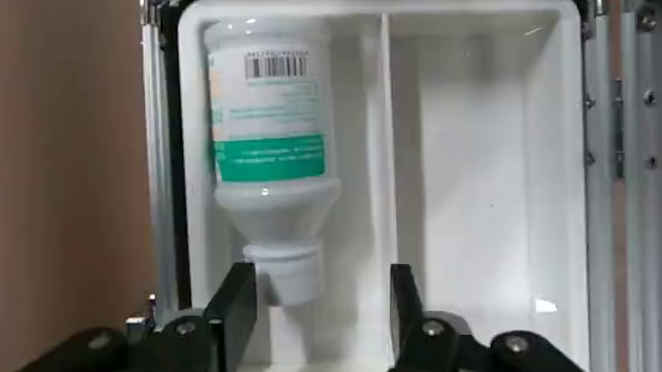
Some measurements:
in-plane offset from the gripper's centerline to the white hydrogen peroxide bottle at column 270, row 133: left: 1.8 centimeters; up: 5.1 centimeters
